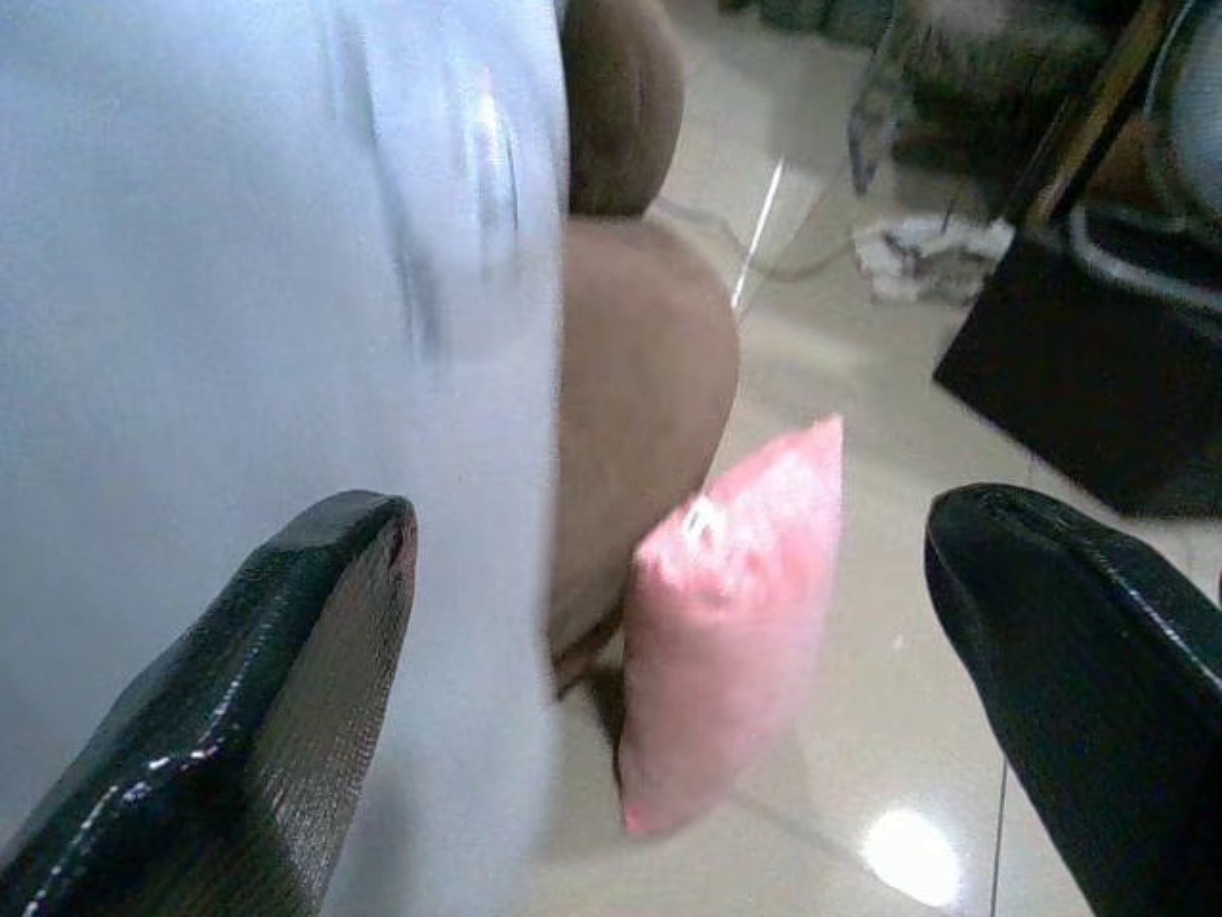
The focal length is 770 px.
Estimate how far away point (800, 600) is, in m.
0.67
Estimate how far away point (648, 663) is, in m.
0.65
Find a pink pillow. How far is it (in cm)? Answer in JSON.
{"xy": [736, 610], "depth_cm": 61.2}
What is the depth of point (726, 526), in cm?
62.7
